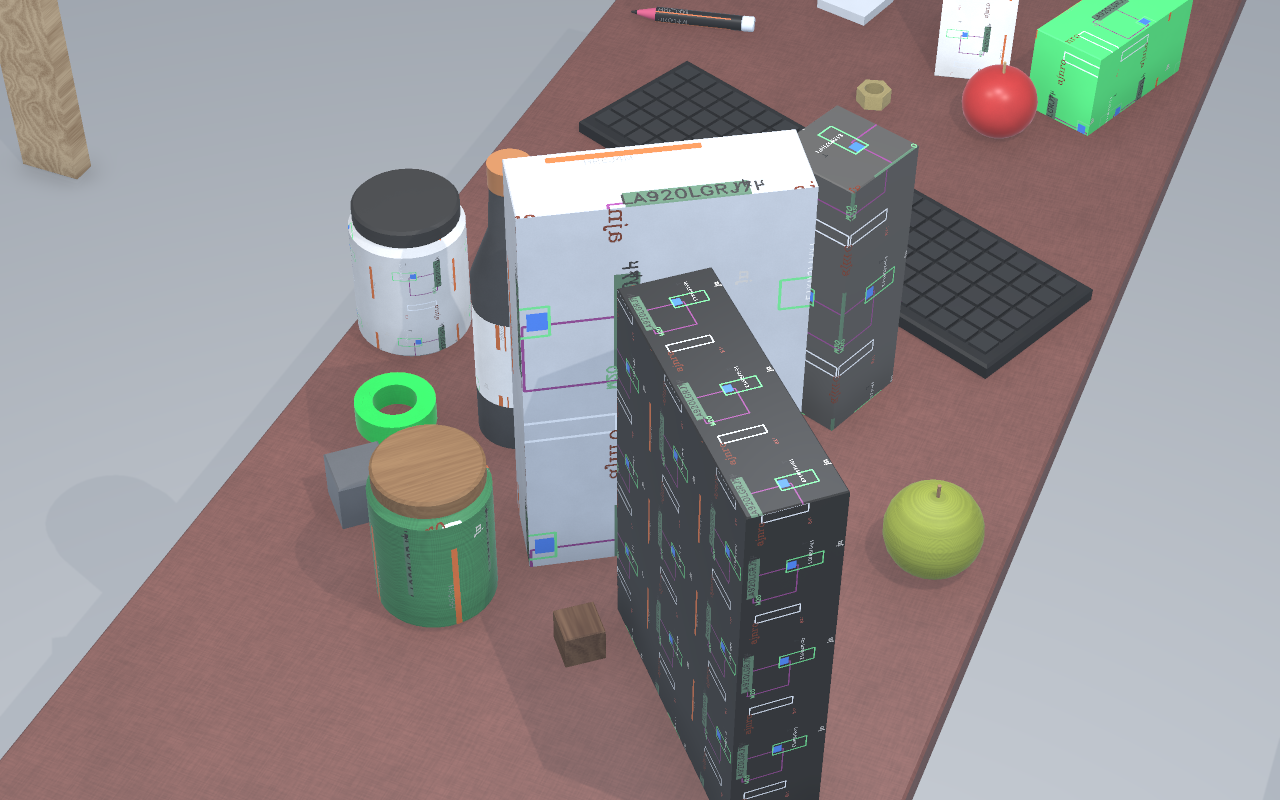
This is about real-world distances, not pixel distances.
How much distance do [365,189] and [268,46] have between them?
159.7cm

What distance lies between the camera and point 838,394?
5.086 feet

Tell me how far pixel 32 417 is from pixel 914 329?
128.2 cm

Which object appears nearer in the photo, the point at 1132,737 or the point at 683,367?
the point at 683,367

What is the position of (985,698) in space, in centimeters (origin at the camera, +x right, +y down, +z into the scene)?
(35.5, 30.6, 223.9)

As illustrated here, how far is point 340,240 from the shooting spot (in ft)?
9.131

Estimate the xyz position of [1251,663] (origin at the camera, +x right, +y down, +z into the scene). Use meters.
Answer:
(0.638, 0.275, 2.276)

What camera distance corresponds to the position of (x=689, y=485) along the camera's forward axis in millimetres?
1208

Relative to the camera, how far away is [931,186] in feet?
5.858

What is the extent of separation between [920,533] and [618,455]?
21.9cm

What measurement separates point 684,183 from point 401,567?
0.311 metres

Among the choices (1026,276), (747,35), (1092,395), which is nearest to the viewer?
(1026,276)

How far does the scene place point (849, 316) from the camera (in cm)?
150.5

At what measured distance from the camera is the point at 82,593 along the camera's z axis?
233.7 cm

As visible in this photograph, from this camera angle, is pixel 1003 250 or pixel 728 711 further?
pixel 1003 250

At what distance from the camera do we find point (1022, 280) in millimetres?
1671

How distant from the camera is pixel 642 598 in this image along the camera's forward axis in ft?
4.500
